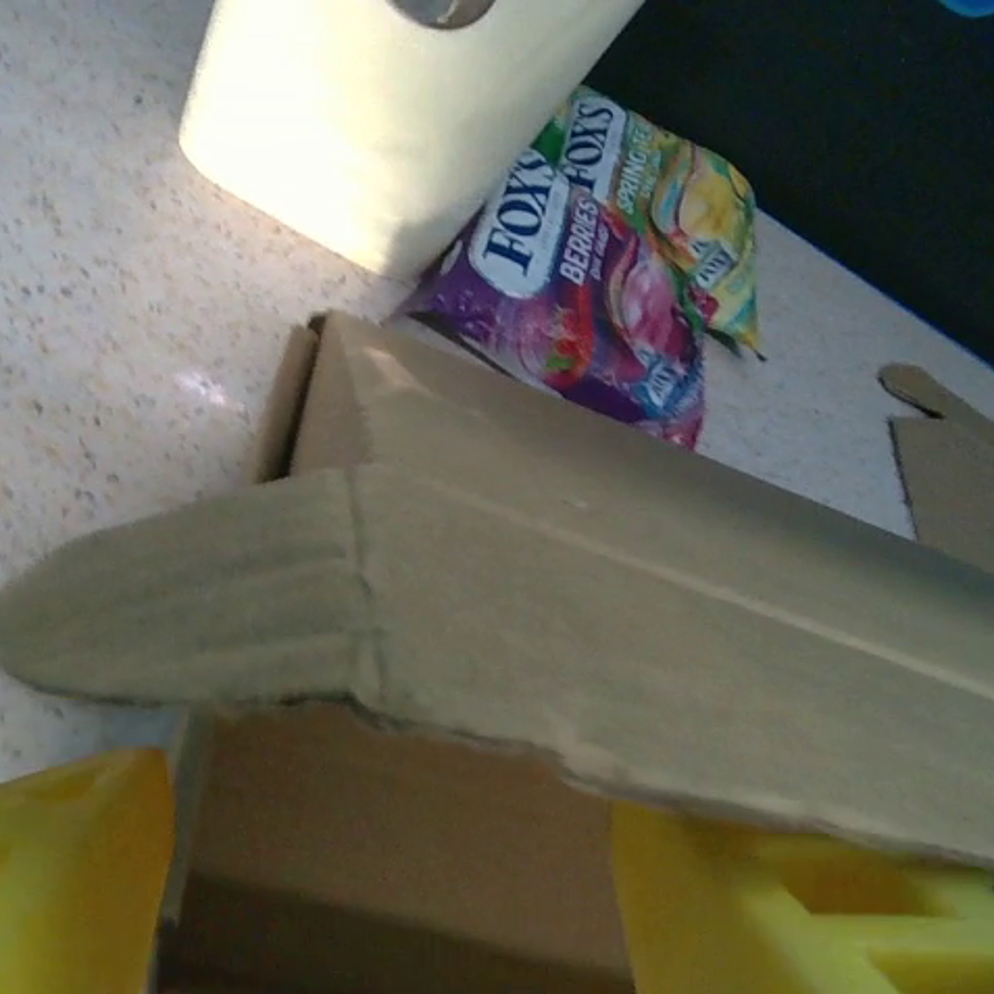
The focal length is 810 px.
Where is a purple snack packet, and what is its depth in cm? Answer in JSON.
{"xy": [567, 296], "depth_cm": 33.0}
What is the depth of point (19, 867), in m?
0.064
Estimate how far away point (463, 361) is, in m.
0.332
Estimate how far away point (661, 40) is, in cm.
52.6
